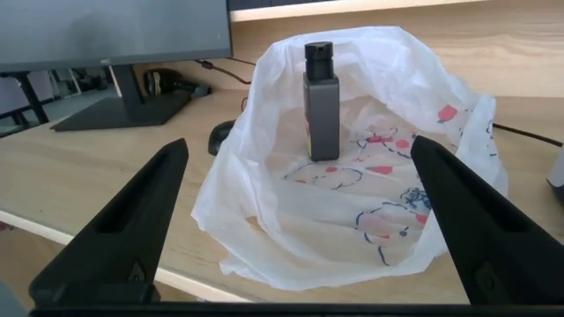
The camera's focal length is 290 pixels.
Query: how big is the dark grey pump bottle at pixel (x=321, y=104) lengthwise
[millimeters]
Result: 140 millimeters
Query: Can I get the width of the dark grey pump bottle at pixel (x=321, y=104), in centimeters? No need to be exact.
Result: 4 centimeters
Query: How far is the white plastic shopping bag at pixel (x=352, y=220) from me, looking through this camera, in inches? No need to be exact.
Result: 10 inches
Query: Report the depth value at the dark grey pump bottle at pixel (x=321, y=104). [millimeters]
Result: 336 millimeters
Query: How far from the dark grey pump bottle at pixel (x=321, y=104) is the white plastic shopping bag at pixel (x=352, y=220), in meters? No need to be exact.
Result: 0.14 meters
